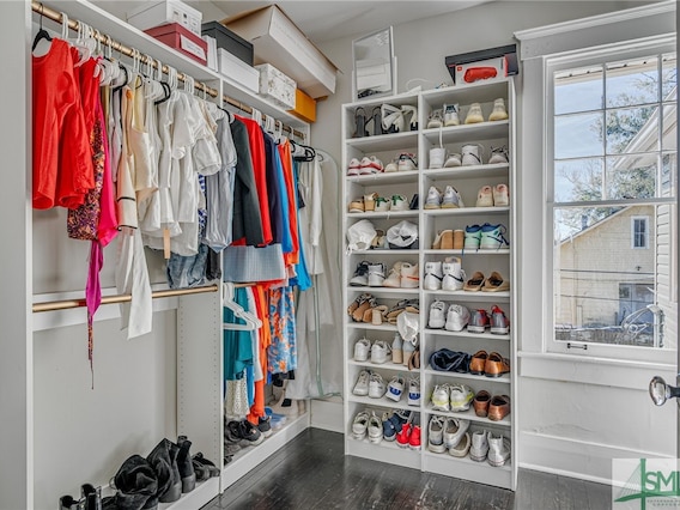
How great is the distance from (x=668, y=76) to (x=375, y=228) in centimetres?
171

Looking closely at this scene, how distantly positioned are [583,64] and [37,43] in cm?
247

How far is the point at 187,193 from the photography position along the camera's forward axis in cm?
167

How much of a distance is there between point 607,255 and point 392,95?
1.46m

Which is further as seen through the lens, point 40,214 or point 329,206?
point 329,206

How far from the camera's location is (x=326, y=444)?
8.40 ft

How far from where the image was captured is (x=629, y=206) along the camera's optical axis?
210 cm

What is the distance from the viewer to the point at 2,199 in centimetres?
135

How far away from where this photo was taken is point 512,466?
79.4 inches

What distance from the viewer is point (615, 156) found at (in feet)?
6.98

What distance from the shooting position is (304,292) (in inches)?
109

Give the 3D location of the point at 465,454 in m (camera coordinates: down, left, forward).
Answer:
(1.04, -0.66, 2.15)

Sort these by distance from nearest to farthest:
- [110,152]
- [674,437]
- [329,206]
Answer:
1. [110,152]
2. [674,437]
3. [329,206]

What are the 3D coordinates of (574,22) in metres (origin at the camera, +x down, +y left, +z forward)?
(-1.20, -1.21, 2.11)

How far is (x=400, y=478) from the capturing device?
2.15m

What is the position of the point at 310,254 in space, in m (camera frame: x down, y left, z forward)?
(0.00, 0.18, 2.61)

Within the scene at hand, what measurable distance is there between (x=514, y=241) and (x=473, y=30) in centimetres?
133

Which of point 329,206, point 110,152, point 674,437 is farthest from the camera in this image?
point 329,206

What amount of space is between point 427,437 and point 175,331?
1480mm

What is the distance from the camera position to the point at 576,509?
186 centimetres

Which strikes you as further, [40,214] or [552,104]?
[552,104]

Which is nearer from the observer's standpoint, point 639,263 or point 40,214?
point 40,214

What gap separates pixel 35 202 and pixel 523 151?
223 cm
